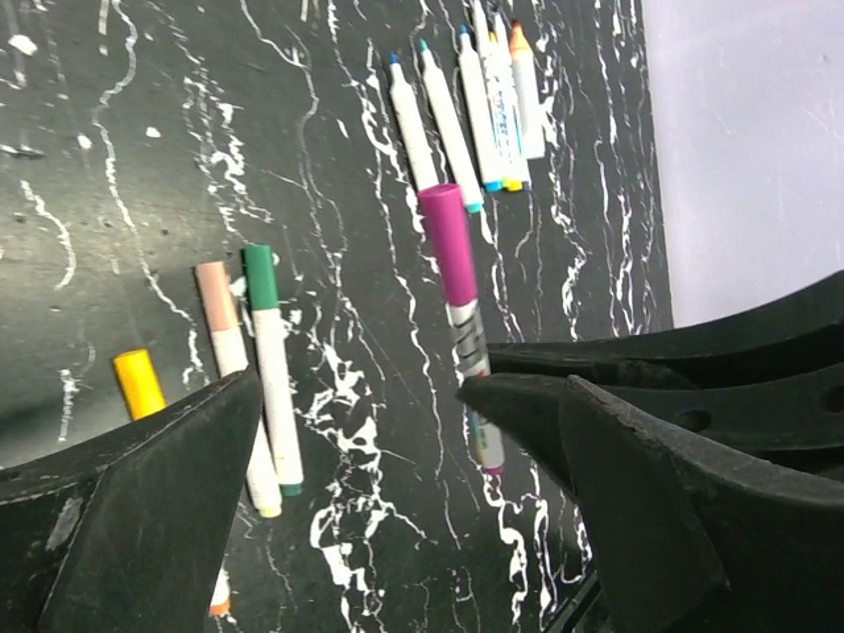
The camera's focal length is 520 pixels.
### Looking at this frame, should the TCP go left to align with the white pen at (435, 82)?
No.

### What's the distance from the claw tips to the purple cap at (443, 211)?
0.051 m.

### gripper pushed 0.2 m where it points... still short of the teal cap at (261, 286)?
No.

### Estimate how much forward motion is left before the fingertips come level with the white pen at (435, 82).
0.242 m.

